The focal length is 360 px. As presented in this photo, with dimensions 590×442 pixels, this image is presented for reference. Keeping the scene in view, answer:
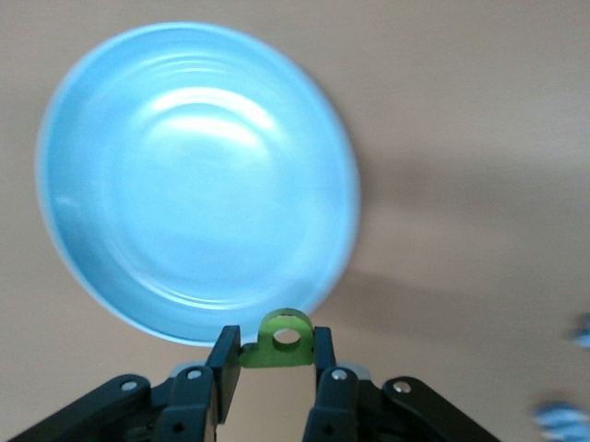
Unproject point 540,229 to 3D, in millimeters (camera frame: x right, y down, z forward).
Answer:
(150, 3, 219)

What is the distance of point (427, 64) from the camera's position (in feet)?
0.668

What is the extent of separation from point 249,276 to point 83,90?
0.155 meters

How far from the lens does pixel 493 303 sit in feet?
0.770

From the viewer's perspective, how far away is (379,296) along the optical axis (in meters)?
0.243

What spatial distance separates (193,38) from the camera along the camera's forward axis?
19.7cm

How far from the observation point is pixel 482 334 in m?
0.241

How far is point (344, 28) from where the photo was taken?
20.4cm

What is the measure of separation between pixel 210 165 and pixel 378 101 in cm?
11.1

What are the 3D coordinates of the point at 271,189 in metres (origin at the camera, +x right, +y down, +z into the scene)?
(-0.017, -0.023, 0.229)

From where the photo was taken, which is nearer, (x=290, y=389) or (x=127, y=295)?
(x=127, y=295)

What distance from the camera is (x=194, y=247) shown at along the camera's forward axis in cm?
24.6

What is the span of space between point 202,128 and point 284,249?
93mm

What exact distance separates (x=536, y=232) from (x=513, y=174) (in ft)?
0.132

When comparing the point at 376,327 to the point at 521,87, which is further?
the point at 376,327

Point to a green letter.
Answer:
(281, 341)

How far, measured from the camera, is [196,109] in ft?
0.728
